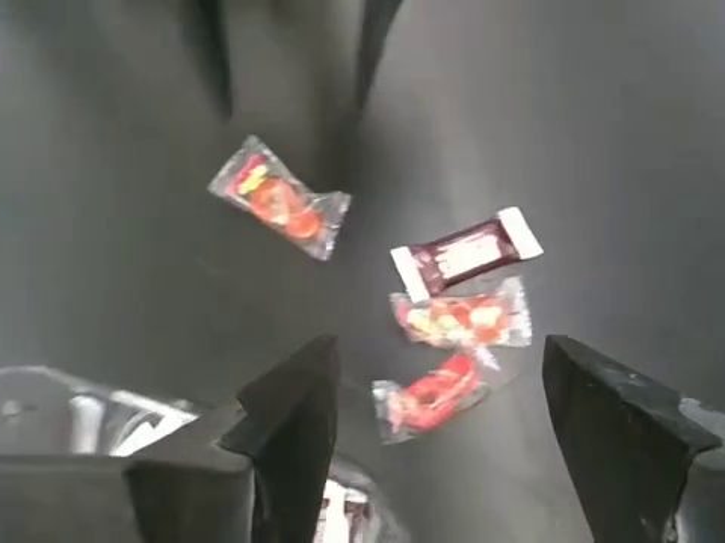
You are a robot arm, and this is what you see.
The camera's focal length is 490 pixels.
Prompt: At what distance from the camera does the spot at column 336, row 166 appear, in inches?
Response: 11.8in

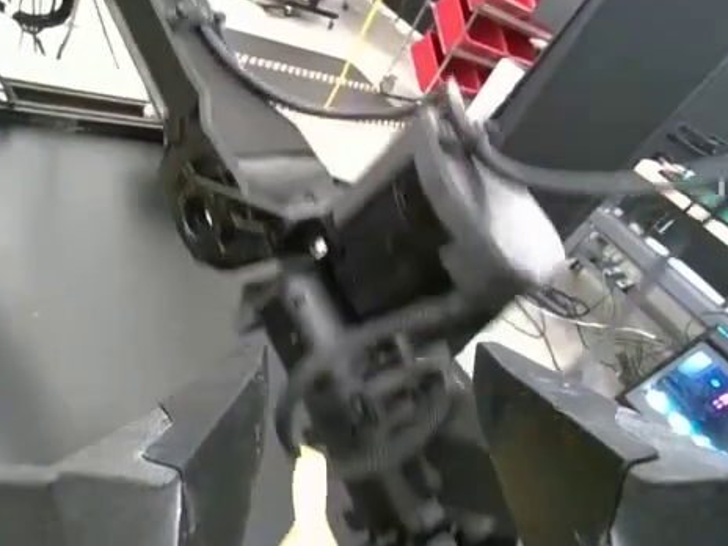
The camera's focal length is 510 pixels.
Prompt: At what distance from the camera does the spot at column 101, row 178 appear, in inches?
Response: 23.2in

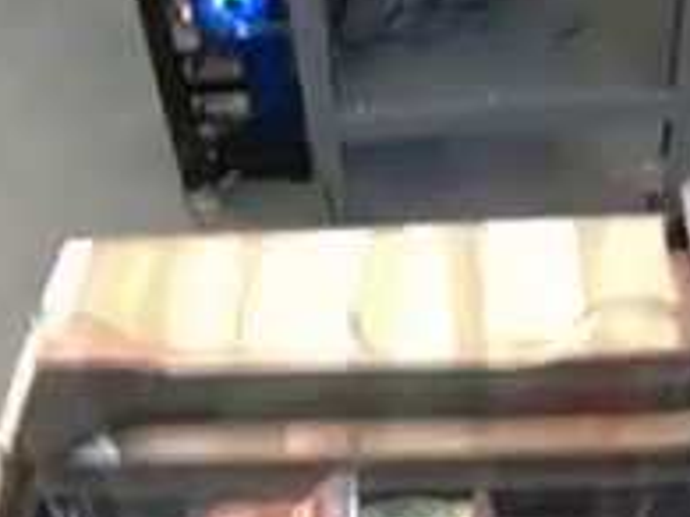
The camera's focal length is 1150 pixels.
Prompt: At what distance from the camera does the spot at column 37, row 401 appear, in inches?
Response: 19.4in

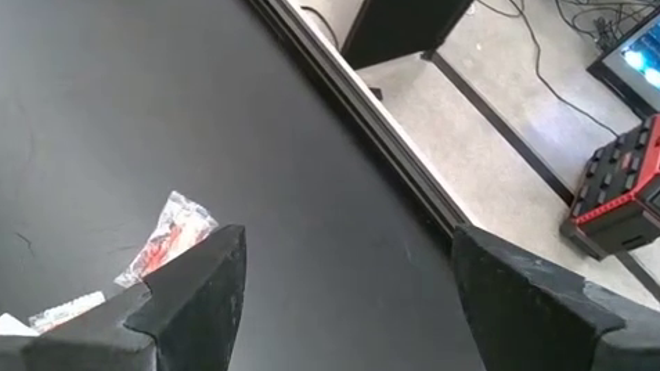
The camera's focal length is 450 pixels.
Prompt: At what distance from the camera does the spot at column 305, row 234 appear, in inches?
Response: 13.3in

